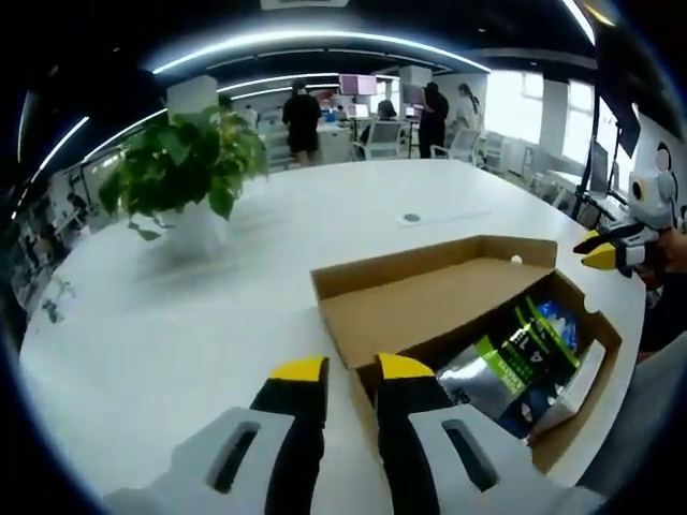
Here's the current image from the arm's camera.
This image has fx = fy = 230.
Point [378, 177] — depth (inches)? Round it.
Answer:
30
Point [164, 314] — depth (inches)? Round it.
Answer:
11
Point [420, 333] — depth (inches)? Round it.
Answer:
7
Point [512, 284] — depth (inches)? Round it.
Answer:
8
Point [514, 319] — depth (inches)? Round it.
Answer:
7
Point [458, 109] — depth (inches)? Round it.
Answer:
98
